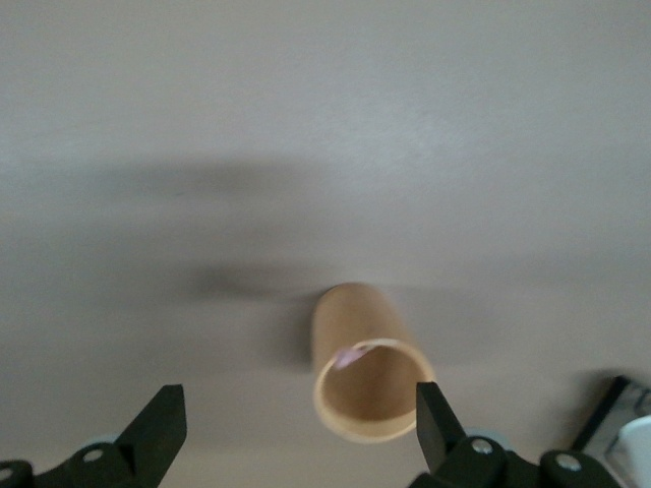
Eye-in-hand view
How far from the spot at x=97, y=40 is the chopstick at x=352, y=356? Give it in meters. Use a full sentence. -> The distance separating the chopstick at x=352, y=356 and the spot at x=97, y=40 is roughly 0.329 metres.
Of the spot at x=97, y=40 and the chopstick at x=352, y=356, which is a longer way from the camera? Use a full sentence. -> Checking the spot at x=97, y=40 against the chopstick at x=352, y=356, the farther from the camera turns out to be the spot at x=97, y=40.
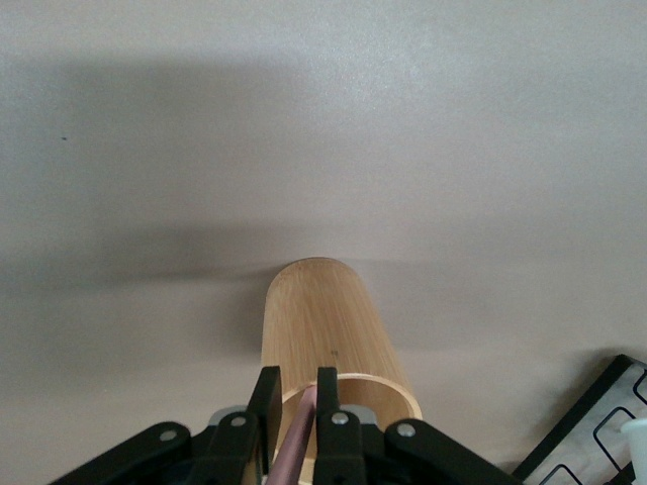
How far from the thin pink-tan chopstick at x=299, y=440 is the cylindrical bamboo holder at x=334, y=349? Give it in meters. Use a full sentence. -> The distance separating the cylindrical bamboo holder at x=334, y=349 and the thin pink-tan chopstick at x=299, y=440 is roughly 0.069 metres.
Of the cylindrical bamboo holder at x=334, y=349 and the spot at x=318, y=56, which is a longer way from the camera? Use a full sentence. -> Checking the cylindrical bamboo holder at x=334, y=349 against the spot at x=318, y=56, the farther from the camera turns out to be the spot at x=318, y=56.
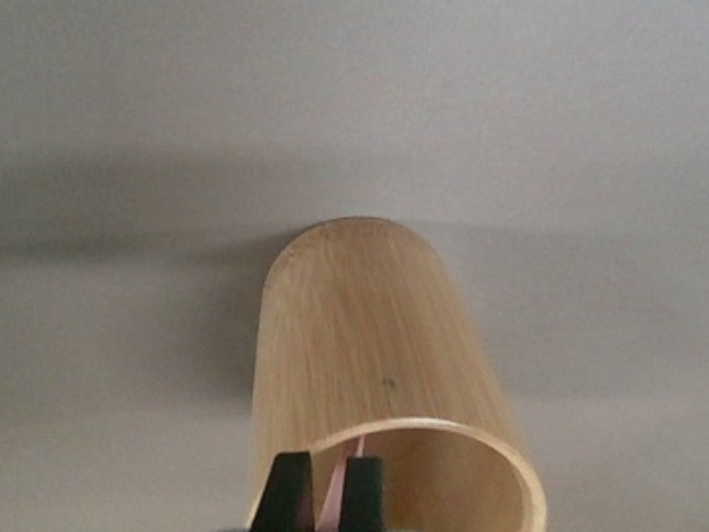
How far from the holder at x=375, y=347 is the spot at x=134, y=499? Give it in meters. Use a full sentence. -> The distance separating the spot at x=134, y=499 and the holder at x=375, y=347 is roughly 0.191 metres.
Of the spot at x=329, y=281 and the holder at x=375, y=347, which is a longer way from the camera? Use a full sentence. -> Checking the spot at x=329, y=281 against the holder at x=375, y=347, the farther from the camera turns out to be the spot at x=329, y=281.
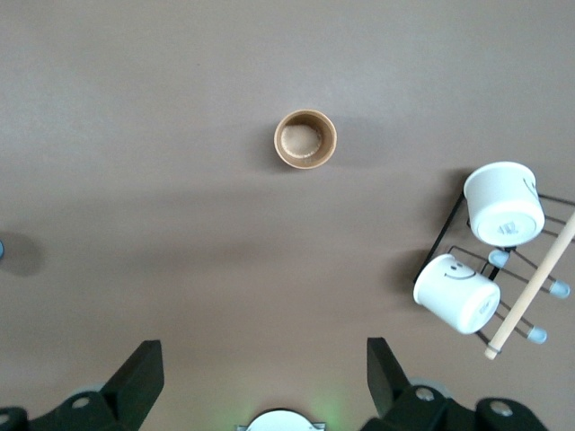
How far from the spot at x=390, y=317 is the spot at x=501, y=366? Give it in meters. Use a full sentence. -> The distance separating the spot at x=501, y=366 and the spot at x=390, y=317 is roughly 0.253 metres.
